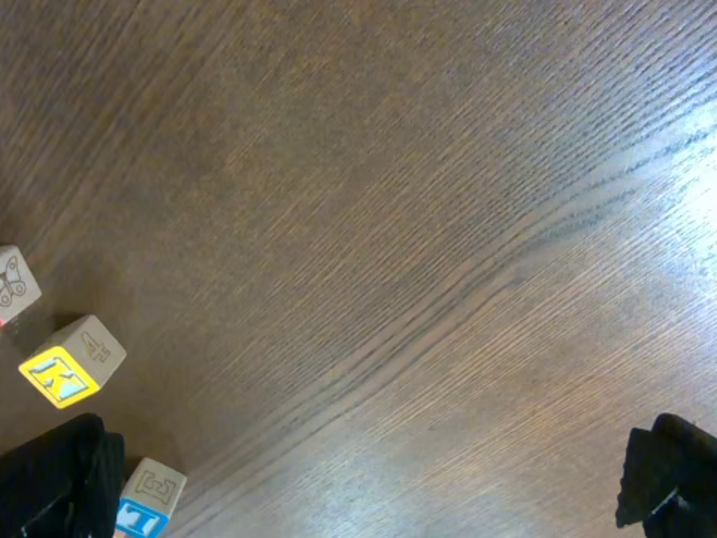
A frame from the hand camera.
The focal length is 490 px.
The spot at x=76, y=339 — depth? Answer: Somewhere near 23.5 centimetres.
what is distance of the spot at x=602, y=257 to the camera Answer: Roughly 23.2 centimetres.
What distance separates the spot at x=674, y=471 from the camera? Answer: About 8.0 centimetres from the camera.
